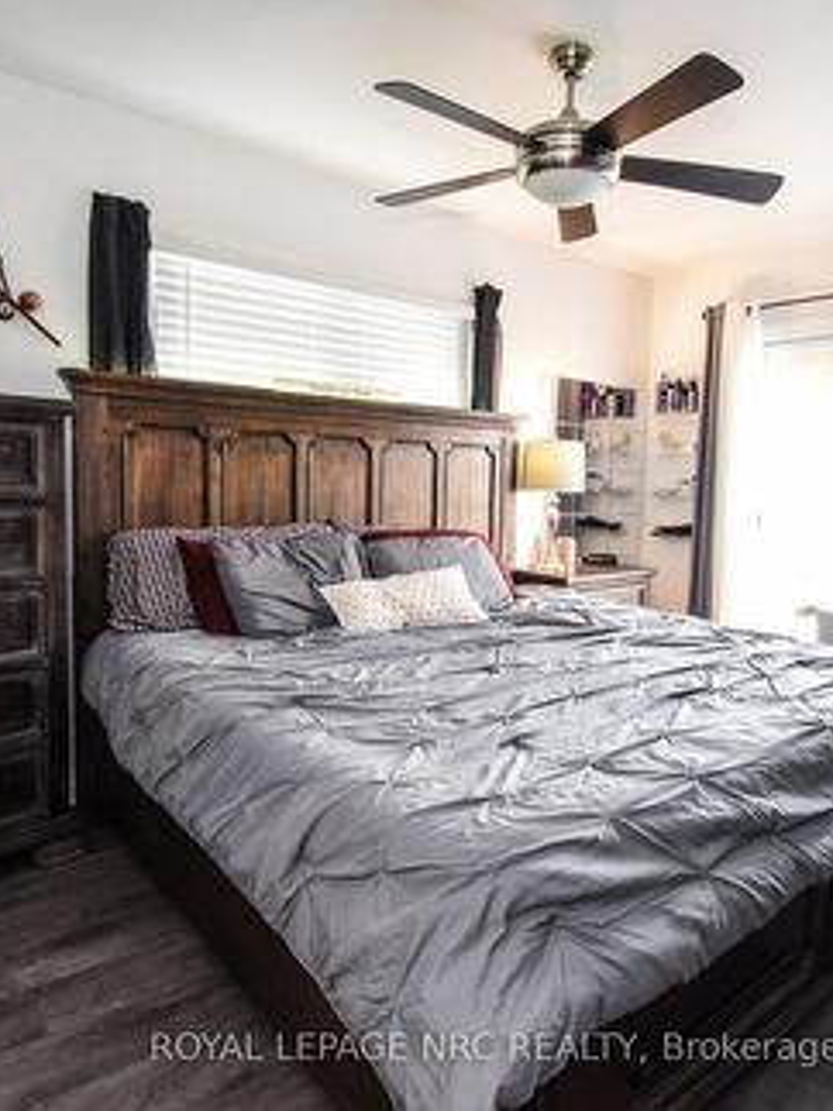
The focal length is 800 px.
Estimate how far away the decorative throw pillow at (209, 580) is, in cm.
265.4
